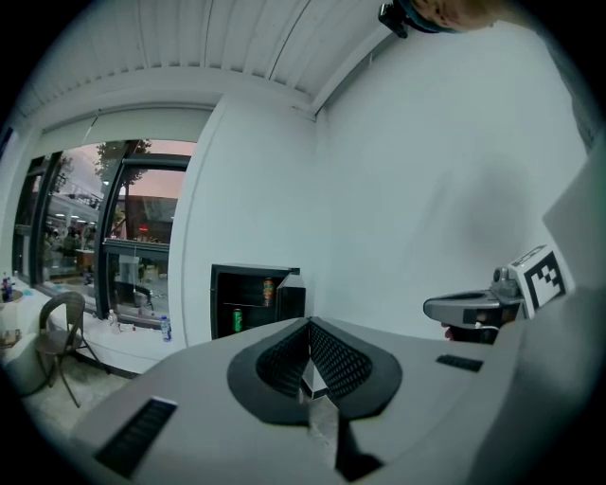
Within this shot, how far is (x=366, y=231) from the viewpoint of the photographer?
0.73m

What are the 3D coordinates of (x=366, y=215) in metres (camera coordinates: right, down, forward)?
(0.344, -0.157, 0.740)

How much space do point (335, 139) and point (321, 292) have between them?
1.21 m

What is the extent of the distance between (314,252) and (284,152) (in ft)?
2.87

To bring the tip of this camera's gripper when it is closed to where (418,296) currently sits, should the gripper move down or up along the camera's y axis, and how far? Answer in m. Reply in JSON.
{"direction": "down", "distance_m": 0.154}

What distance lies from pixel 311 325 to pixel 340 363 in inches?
1.46

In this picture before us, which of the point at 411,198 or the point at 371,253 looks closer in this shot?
the point at 411,198

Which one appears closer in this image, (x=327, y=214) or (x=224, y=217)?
(x=224, y=217)

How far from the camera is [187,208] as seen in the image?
0.76m

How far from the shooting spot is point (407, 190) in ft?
1.76

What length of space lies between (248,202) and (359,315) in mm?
1002

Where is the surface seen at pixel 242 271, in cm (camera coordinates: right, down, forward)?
(-24.3, 10.8, 53.4)

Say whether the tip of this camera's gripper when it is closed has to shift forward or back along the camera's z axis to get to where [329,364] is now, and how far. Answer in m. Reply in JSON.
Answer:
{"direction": "back", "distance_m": 0.032}

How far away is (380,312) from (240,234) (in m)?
0.94

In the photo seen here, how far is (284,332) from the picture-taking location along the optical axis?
0.09 meters

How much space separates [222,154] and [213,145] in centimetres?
11.6

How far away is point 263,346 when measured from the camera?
69 mm

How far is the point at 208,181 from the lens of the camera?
83.4 cm

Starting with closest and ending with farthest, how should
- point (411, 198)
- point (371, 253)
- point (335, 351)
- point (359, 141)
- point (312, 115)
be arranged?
point (335, 351) < point (411, 198) < point (371, 253) < point (359, 141) < point (312, 115)

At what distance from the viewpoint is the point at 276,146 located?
1049mm

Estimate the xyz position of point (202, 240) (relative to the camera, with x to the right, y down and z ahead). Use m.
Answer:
(-0.655, -0.025, 0.804)

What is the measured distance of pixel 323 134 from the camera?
113.6 cm

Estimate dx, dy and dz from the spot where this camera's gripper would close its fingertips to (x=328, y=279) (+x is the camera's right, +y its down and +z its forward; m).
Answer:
(0.158, 0.196, 0.858)

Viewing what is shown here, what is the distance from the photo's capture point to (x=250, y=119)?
0.96 metres

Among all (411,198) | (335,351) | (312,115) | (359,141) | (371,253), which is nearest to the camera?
(335,351)

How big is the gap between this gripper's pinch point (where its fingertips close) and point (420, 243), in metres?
0.59

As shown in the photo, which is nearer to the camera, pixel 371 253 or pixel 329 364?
pixel 329 364
